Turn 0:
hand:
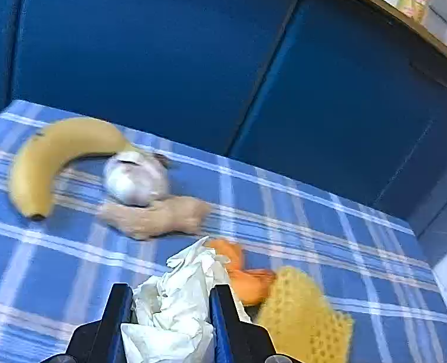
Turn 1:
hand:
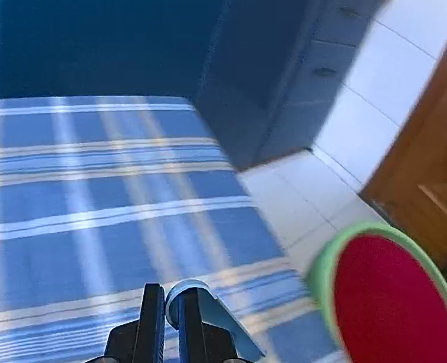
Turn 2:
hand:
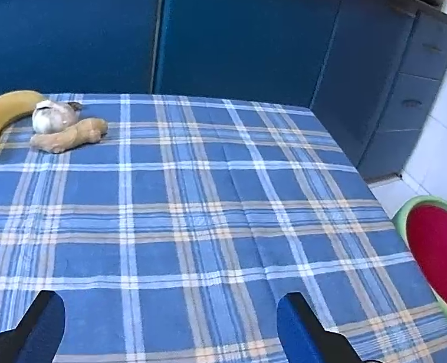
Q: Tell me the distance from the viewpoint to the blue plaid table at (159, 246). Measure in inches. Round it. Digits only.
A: 12
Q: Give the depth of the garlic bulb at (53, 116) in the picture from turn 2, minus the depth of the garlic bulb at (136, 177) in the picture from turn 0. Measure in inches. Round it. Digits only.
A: 4
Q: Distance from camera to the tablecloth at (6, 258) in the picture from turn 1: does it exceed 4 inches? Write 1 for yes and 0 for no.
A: 1
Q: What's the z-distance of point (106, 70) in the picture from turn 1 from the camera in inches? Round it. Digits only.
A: 25
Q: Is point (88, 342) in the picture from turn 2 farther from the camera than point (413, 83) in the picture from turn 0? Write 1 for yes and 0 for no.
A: 0
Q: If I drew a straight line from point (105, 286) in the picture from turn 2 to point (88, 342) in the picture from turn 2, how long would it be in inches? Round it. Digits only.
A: 2
